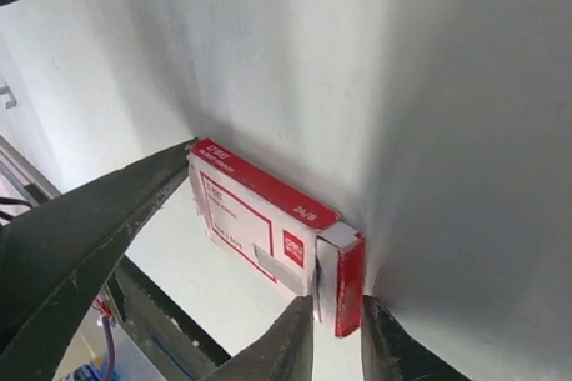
fingertips to the red-and-white cardboard box at (294, 239) under 5.4 cm? (yes/no)
yes
